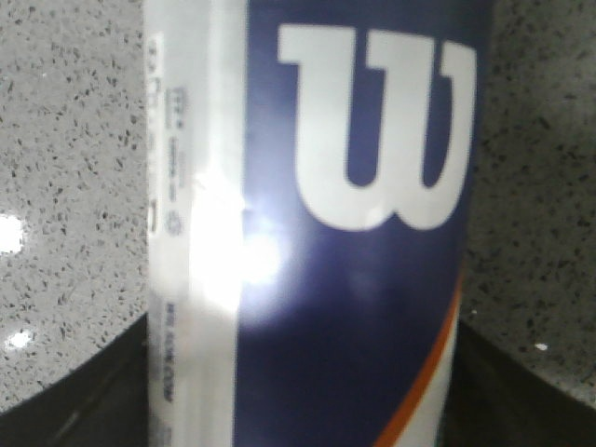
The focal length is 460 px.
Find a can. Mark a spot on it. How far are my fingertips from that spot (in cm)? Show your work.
Where the fingertips would meet: at (306, 338), depth ≈ 11.7 cm
Can: at (313, 123), depth ≈ 7.6 cm
Ahead = object depth - fingertip depth = 7.6 - 11.7 = -4.1 cm
Right of the fingertips ≈ 0.0 cm
Down from the fingertips ≈ -4.7 cm
Distance = √(ahead² + right² + down²) = √((-4.1)² + 0.0² + (-4.7)²) = 6.2 cm
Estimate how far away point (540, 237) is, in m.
0.136
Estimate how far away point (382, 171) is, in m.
0.080
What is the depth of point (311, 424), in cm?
8.5
